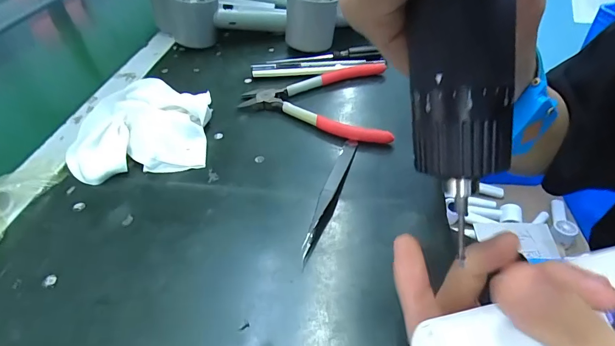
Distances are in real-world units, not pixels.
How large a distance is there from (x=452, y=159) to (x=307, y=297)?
0.405ft

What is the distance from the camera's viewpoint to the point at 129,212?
0.259 m

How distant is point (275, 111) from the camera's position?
33.6 cm

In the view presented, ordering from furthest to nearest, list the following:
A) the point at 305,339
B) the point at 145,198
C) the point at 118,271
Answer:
the point at 145,198, the point at 118,271, the point at 305,339

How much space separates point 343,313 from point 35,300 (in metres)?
0.184

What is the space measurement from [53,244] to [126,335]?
0.094m

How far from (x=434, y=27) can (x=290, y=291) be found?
15.8cm

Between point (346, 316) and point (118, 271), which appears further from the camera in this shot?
point (118, 271)

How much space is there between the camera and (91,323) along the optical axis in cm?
20.4

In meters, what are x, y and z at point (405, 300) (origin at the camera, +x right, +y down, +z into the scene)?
(0.040, 0.052, 0.148)

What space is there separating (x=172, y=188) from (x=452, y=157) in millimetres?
217

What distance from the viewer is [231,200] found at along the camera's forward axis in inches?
10.29

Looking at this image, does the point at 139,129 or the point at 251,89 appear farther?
the point at 251,89

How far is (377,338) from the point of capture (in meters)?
0.188

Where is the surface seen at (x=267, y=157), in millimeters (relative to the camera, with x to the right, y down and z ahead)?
(-33, -13, 294)

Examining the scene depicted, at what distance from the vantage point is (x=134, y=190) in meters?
0.275

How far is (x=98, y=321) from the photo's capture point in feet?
0.670

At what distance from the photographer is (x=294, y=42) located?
1.549 ft

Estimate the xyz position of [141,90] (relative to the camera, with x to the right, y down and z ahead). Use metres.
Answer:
(-0.151, -0.075, 0.326)

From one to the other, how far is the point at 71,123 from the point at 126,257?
19.2 centimetres

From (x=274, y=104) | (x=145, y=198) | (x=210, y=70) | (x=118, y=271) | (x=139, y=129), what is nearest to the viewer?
(x=118, y=271)

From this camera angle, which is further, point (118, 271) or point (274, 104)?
point (274, 104)

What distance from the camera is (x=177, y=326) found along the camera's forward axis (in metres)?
0.198
